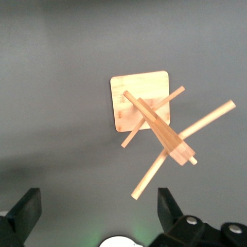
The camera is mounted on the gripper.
depth of the wooden rack at <153, 116>
=> ~0.361 m
Measure how far point <175, 101> and point <212, 73> are from each other.
=> ~0.127 m
does point <175, 101> sit further than 0.2 m away from the lens
=> yes
For this image, determine the depth of point <178, 227>.
=> ~0.102 m
